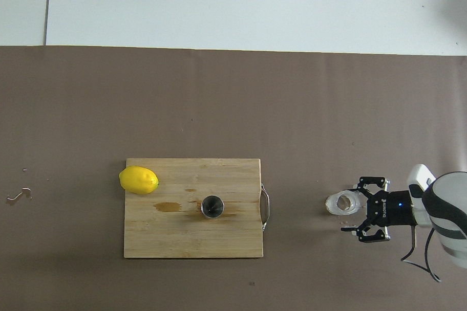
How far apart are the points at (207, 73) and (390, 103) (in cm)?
48.6
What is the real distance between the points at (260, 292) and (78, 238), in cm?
46.1
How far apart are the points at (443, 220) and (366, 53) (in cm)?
55.1
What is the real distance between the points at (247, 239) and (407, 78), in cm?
60.8
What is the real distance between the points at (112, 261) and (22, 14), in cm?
70.3
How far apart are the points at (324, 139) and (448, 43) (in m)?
0.44
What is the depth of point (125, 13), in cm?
94.7
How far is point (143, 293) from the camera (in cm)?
84.5
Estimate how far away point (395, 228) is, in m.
0.86
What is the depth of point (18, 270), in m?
0.84
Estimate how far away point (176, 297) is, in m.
0.84
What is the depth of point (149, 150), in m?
0.89
